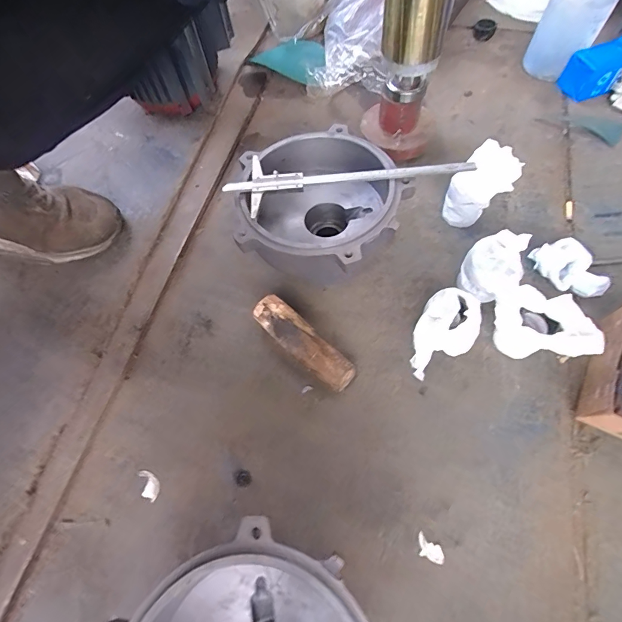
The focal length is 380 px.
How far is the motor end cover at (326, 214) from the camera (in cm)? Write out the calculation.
Edges: (234, 194), (412, 194)
Actual size ≈ 23.1 cm
Size in the image = 412 - 234 = 178 px
Distance = focal length * actual size / size in the image = 380 * 23.1 / 178 = 49.3 cm
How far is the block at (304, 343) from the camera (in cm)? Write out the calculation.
Edges: (257, 302), (348, 385)
Actual size ≈ 14.8 cm
Size in the image = sqrt((348 - 257)^2 + (385 - 302)^2) = 123 px
Distance = focal length * actual size / size in the image = 380 * 14.8 / 123 = 45.7 cm
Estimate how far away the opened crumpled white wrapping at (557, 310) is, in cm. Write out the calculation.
Edges: (492, 338), (603, 334)
Actual size ≈ 12.1 cm
Size in the image = sqrt((603 - 492)^2 + (338 - 334)^2) = 111 px
Distance = focal length * actual size / size in the image = 380 * 12.1 / 111 = 41.4 cm
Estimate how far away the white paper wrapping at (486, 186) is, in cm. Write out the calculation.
Edges: (441, 216), (513, 152)
Actual size ≈ 12.8 cm
Size in the image = sqrt((513 - 441)^2 + (216 - 152)^2) = 96 px
Distance = focal length * actual size / size in the image = 380 * 12.8 / 96 = 50.7 cm
